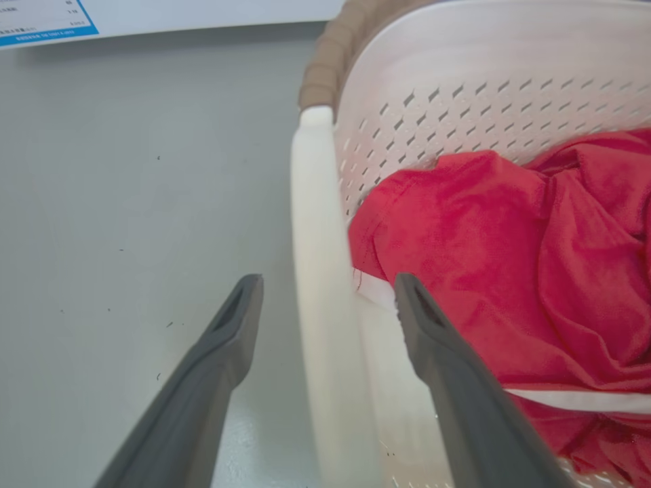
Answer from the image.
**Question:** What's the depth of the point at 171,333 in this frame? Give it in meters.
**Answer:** 0.238 meters

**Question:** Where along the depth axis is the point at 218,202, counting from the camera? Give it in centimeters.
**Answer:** 26.4 centimeters

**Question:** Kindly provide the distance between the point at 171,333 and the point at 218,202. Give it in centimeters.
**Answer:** 10.2 centimeters

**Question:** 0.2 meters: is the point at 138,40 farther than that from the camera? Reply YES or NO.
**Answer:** YES

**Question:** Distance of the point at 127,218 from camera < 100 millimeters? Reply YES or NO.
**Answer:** NO

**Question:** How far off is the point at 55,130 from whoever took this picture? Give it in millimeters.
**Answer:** 274 millimeters

